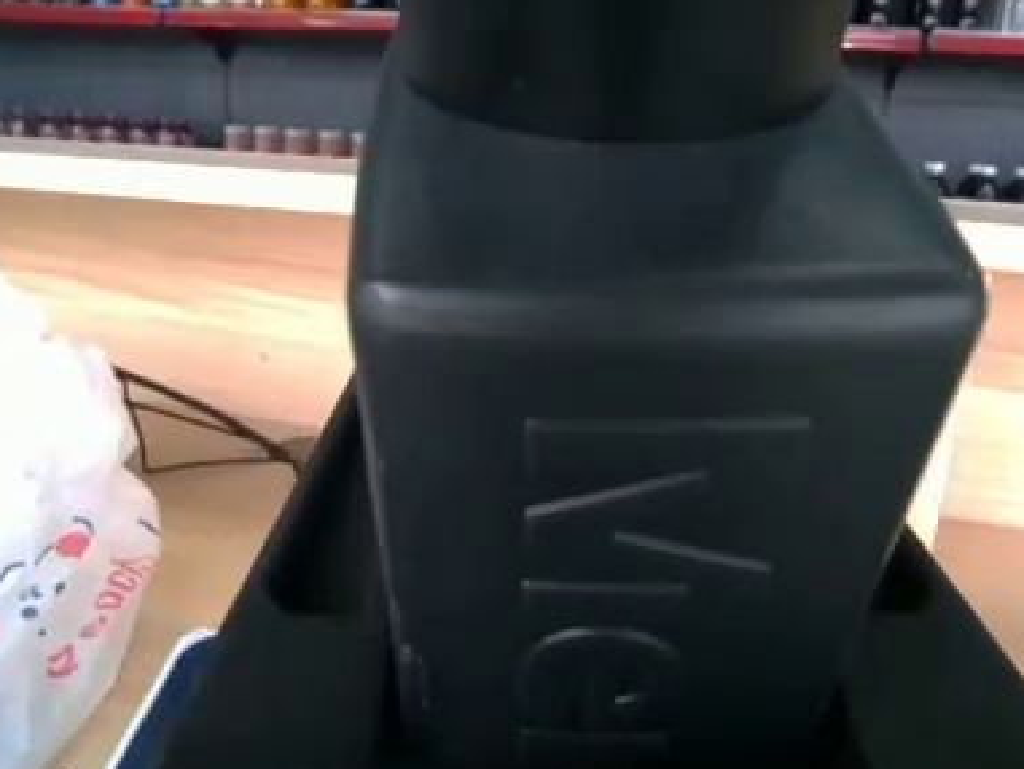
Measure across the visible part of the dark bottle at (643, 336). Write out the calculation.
Real span ~ 3.5 cm
Opposite edges: (353, 336), (974, 336)
Apparent span = 974 - 353 = 621 px
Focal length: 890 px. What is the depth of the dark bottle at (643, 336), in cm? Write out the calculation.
Distance = focal length * real span / apparent span = 890 * 3.5 / 621 = 5.0 cm
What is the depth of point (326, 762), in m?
0.067
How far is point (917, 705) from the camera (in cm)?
7.1
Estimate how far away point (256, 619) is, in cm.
7.8
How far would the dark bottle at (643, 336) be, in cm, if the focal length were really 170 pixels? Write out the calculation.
Distance = focal length * real span / apparent span = 170 * 3.5 / 621 = 1.0 cm
